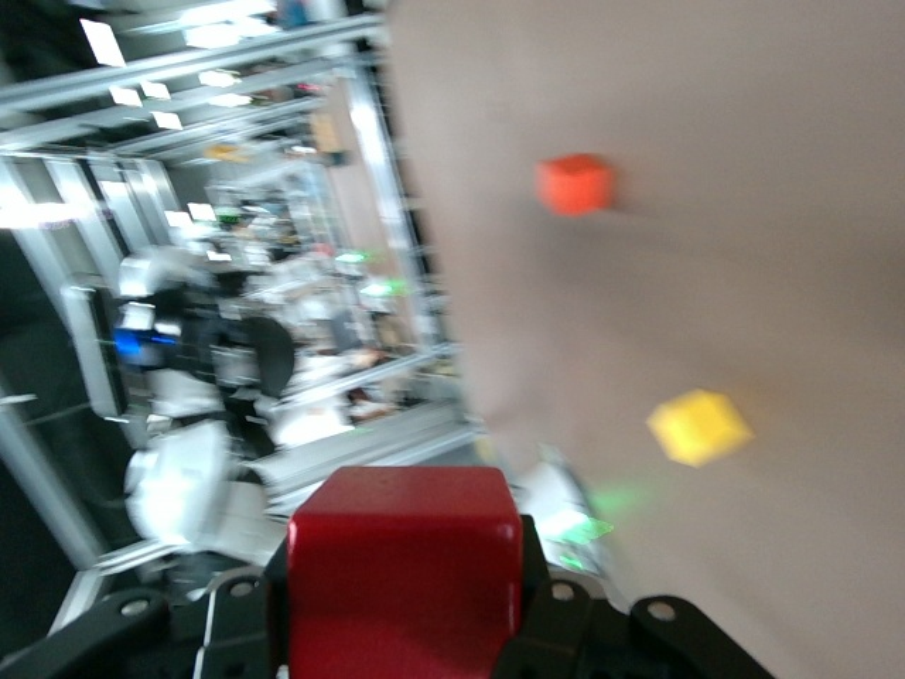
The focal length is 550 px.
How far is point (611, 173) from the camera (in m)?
0.60
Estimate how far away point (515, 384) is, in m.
1.21
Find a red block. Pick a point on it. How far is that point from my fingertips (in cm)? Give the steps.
Where the fingertips would meet: at (420, 541), depth ~ 16.4 cm
Red block: at (406, 552), depth ~ 11.7 cm
Forward = object depth - fingertip depth = 11.7 - 16.4 = -4.7 cm
Right of the fingertips ~ 0.0 cm
Down from the fingertips ~ -1.5 cm
Total distance = sqrt(forward**2 + right**2 + down**2) = sqrt((-4.7)**2 + 0.0**2 + (-1.5)**2) = 4.9 cm
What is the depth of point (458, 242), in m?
1.28
